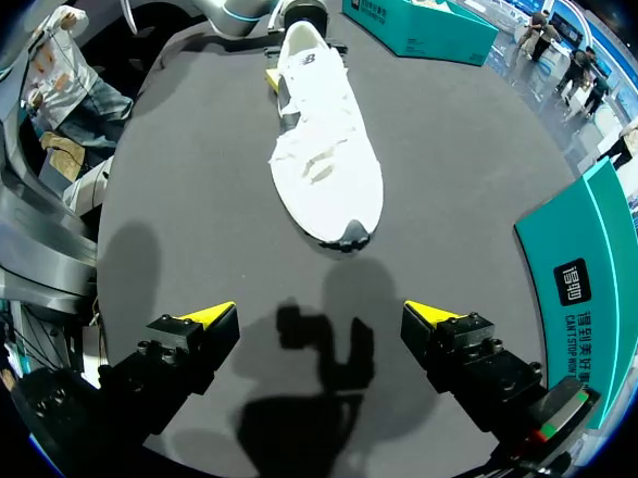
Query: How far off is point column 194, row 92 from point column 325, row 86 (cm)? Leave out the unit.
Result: 30.8
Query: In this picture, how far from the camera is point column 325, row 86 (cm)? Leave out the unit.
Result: 20.1
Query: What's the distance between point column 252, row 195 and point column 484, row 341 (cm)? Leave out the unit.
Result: 25.5
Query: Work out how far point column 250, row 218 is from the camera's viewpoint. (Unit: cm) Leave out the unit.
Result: 24.8
